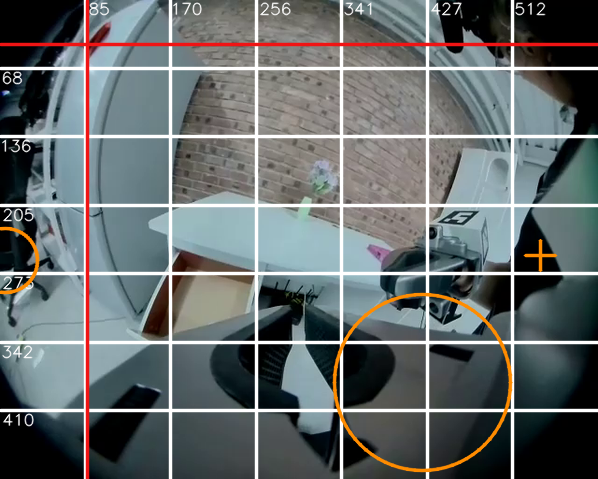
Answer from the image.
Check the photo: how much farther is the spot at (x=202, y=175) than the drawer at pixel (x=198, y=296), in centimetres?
35.8
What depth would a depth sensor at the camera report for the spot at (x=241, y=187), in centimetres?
87.4
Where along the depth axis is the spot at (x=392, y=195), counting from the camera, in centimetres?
101.6
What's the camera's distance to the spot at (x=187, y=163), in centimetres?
74.3
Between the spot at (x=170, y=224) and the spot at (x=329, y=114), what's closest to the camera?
spot at (x=170, y=224)
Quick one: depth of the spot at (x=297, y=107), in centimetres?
69.4
